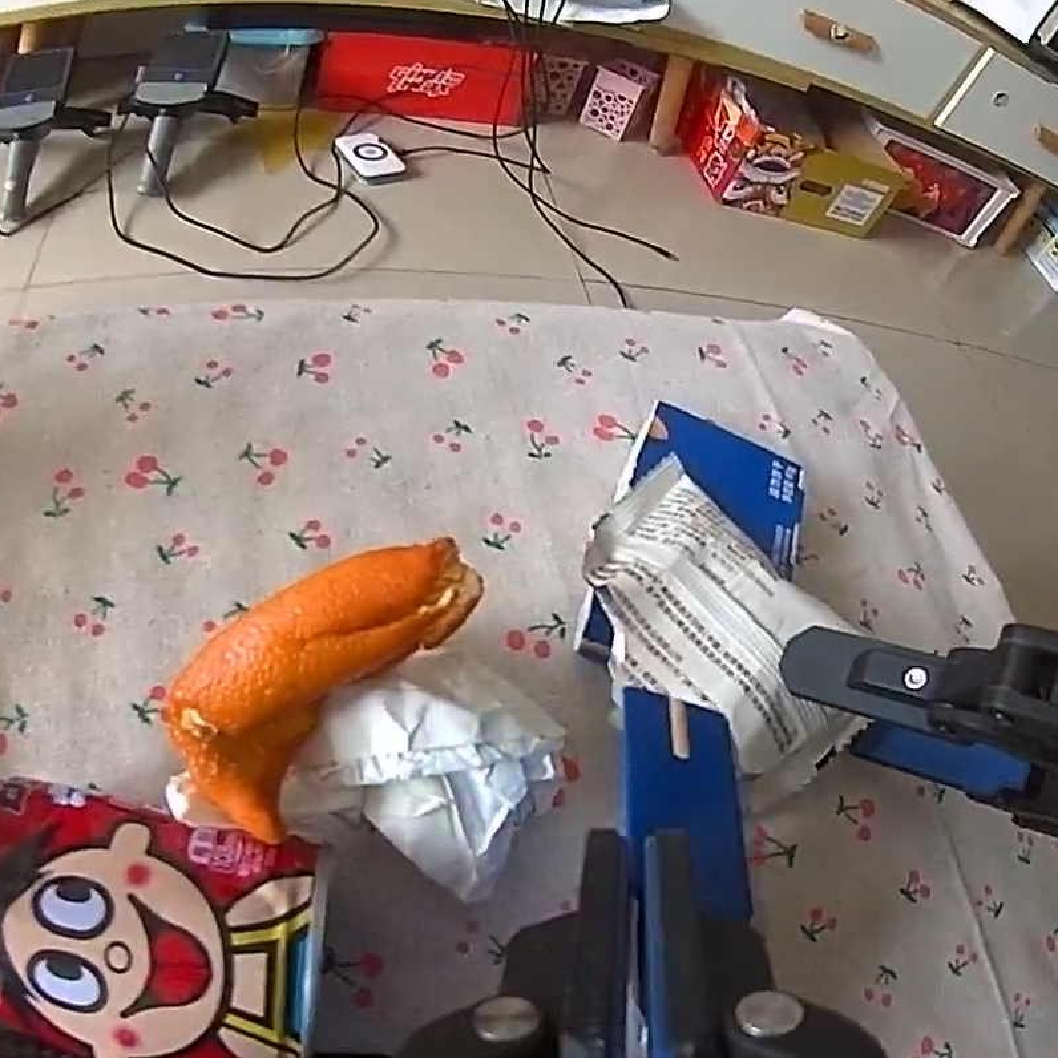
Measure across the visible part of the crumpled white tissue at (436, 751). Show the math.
Actual span: about 4.4 cm
Edge pixels: (391, 842), (480, 664)
Apparent span = sqrt((480 - 391)^2 + (842 - 664)^2) = 199 px
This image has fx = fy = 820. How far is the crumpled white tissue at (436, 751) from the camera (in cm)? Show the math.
Distance from the camera = focal length * actual span / apparent span = 820 * 4.4 / 199 = 18.1 cm
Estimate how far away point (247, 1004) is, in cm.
12.9
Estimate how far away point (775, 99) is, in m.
0.975
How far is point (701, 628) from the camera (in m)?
0.216
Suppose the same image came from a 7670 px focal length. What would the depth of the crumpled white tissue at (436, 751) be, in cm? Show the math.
Distance from the camera = focal length * actual span / apparent span = 7670 * 4.4 / 199 = 169.6 cm
